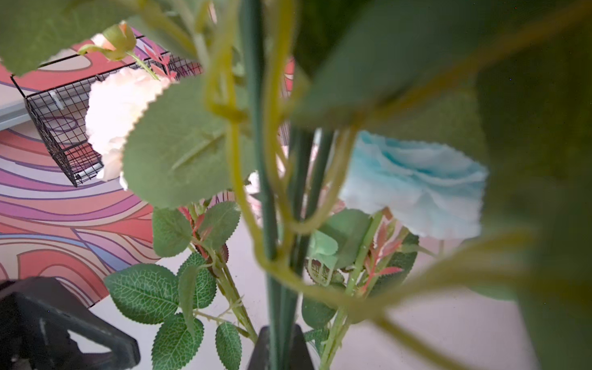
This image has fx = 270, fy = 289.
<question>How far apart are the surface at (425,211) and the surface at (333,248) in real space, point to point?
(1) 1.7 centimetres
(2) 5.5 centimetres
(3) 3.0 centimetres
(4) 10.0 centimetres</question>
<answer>(2) 5.5 centimetres</answer>
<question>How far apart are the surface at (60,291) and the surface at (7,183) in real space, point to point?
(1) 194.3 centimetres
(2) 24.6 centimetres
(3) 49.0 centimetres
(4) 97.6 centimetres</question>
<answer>(3) 49.0 centimetres</answer>
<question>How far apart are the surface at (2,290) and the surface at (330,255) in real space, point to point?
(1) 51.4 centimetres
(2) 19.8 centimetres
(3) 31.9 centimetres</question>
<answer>(2) 19.8 centimetres</answer>
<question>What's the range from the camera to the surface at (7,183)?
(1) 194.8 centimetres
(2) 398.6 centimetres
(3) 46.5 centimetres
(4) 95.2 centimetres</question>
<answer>(3) 46.5 centimetres</answer>
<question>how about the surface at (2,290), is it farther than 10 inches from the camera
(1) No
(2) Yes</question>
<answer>(1) No</answer>
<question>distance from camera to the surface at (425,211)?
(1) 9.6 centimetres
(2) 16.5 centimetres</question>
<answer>(1) 9.6 centimetres</answer>
